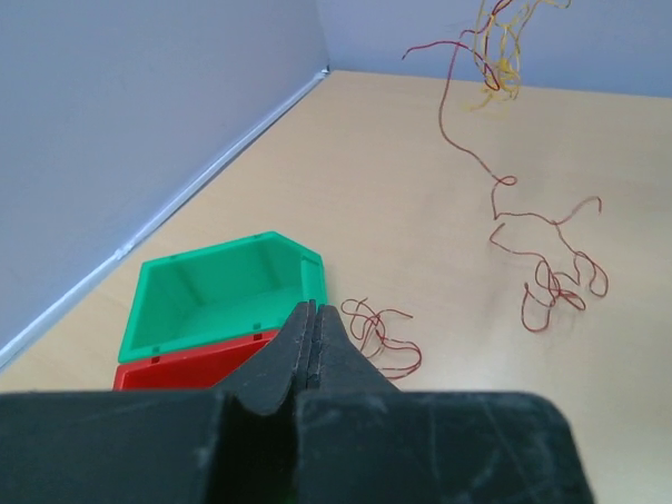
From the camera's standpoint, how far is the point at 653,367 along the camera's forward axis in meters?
0.354

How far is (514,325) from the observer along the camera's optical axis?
1.326 feet

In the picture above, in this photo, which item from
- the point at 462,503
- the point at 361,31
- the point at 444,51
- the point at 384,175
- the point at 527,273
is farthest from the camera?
the point at 361,31

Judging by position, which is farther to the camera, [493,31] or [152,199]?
[493,31]

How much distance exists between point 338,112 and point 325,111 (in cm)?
2.7

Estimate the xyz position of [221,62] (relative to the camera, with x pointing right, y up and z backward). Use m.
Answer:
(-0.174, 0.288, -0.667)

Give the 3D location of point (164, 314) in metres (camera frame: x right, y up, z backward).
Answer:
(-0.176, -0.064, -0.443)

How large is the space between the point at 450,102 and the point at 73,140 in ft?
1.752

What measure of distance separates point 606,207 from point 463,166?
0.577 ft

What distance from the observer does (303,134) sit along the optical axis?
0.714 meters

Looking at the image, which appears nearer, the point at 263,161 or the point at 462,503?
the point at 462,503

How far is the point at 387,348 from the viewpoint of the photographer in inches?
16.25

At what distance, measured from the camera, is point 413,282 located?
18.21 inches

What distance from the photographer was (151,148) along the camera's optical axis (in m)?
0.607

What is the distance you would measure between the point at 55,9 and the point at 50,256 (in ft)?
0.904

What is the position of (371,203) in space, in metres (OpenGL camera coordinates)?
(0.045, 0.063, -0.564)

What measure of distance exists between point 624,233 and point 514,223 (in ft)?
0.357

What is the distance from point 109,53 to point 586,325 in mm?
600

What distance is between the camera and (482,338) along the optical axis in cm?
40.1

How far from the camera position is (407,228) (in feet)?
1.702

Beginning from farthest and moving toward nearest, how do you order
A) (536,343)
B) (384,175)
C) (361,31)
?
(361,31), (384,175), (536,343)

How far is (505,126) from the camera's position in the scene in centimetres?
62.4

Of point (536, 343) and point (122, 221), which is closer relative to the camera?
point (536, 343)
